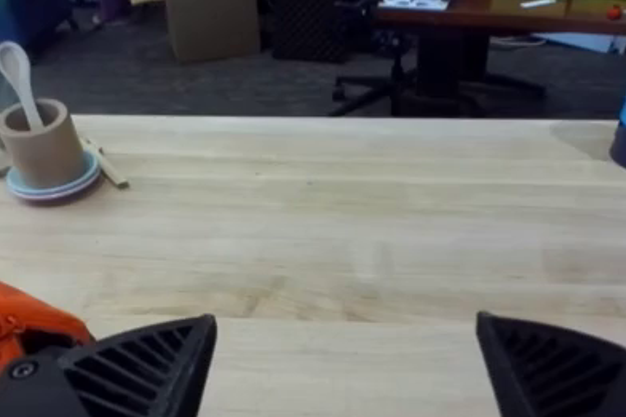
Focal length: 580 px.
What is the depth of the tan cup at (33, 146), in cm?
47.8
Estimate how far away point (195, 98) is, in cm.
280.7
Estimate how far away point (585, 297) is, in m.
0.416
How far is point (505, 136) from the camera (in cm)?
60.2
